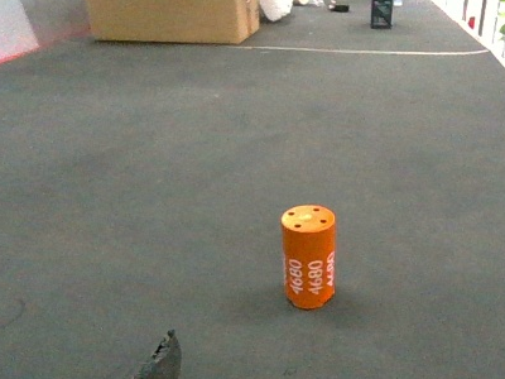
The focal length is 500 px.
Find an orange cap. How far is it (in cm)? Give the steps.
Location: (307, 257)
Edge pixels: (308, 205), (308, 310)
Apparent span = 310 - 205 = 105 px
Actual span ≈ 9.2 cm
Depth = focal length · actual span / apparent span = 500 · 9.2 / 105 = 43.8 cm
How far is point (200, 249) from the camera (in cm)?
52.9
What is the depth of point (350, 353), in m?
0.400
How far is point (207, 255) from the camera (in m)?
0.519
